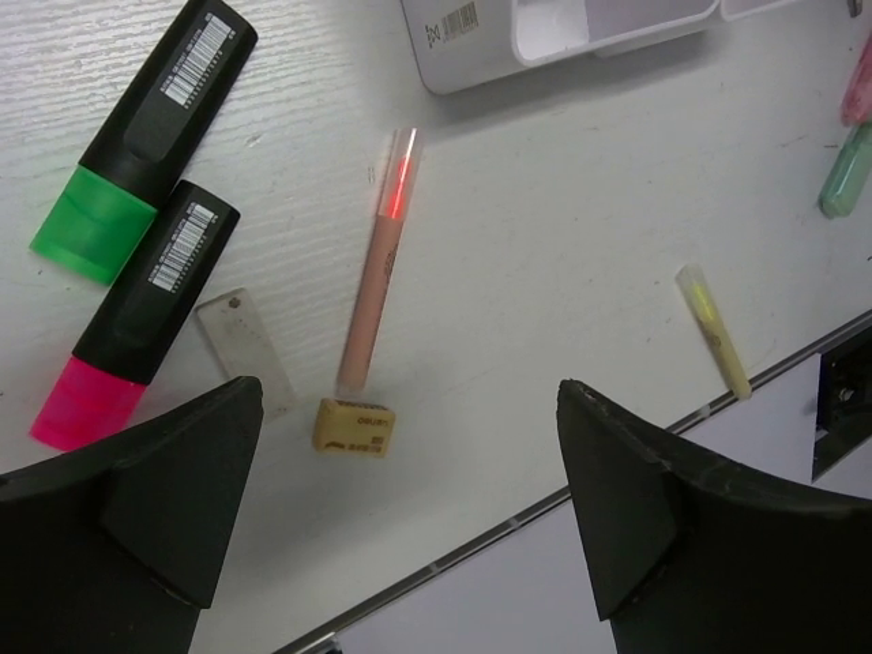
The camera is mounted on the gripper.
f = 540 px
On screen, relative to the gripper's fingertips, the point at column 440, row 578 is lower.
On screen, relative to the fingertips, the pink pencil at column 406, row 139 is higher.
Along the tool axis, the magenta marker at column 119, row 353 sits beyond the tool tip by 1.1 in.
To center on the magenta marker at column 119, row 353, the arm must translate left.
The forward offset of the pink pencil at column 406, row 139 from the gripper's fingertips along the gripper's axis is 4.9 in.
